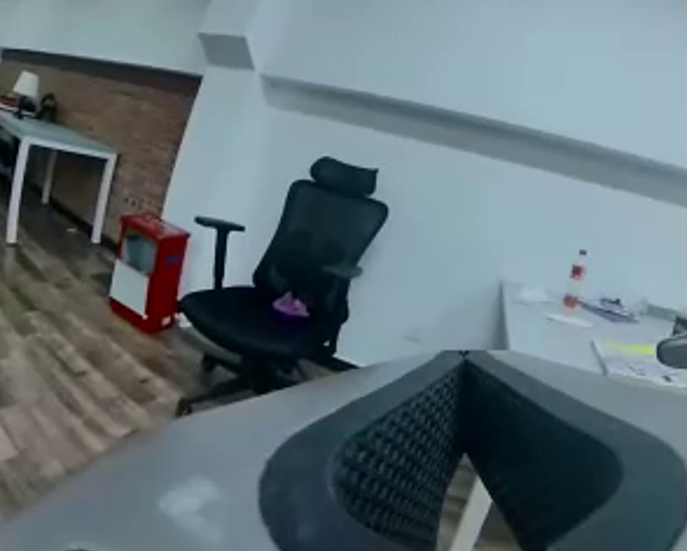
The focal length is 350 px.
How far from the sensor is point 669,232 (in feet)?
4.068

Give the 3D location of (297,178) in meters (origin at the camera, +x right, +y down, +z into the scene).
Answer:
(-0.274, -0.540, 2.017)

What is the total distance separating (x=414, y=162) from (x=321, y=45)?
85.2 centimetres

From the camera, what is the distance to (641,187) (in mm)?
1269

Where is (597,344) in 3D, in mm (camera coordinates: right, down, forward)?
(654, 223, 801)

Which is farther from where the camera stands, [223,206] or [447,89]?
[223,206]

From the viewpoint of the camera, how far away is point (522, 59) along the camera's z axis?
130.1cm

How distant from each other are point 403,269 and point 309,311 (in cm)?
52.5

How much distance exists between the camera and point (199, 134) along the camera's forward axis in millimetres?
2078

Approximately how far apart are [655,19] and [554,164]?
0.979m

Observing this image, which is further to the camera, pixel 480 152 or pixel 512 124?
pixel 480 152

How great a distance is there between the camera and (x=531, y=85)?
1306 mm

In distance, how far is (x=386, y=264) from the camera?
73.20 inches

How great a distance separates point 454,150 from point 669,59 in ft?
4.058

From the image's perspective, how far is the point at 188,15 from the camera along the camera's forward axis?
7.112 ft

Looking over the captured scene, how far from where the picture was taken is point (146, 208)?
2.586 m

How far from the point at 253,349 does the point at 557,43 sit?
1.853 meters

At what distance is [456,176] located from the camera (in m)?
1.649

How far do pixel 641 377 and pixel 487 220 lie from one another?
1160 mm

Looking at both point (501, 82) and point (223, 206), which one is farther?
point (223, 206)

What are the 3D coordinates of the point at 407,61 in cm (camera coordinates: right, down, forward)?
(27.4, -106.1, 153.2)
